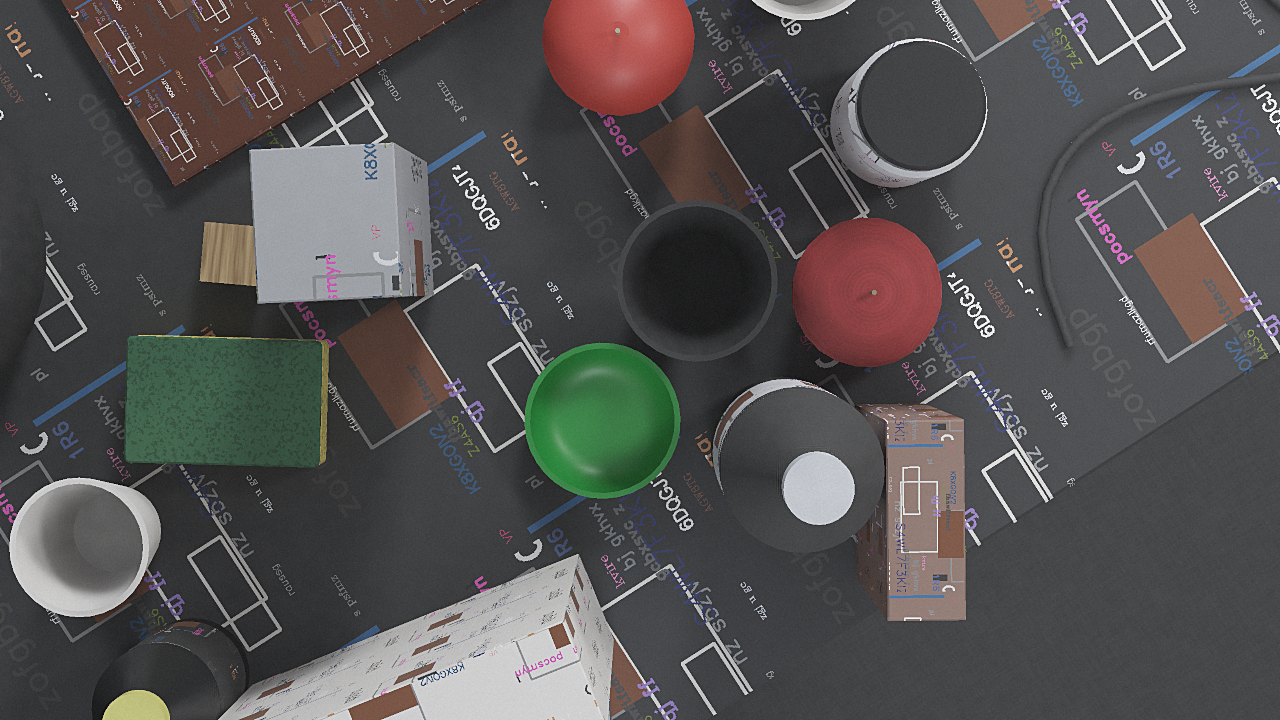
more remote of the cup near (83, 545) and the bottle near (797, 464) - the cup
the box near (340, 223) depth (from camera) - 4.1 feet
range the box near (340, 223) to the cup near (83, 545) - 1.0 feet
proximity winner the spot at pixel (482, 632) vs the spot at pixel (648, 294) - the spot at pixel (482, 632)
lens-to-jar near (909, 113) distance - 4.2 feet
distance between the bottle near (797, 464) and the jar near (909, 113) - 0.7 feet
the spot at pixel (575, 172) depth value - 4.7 feet
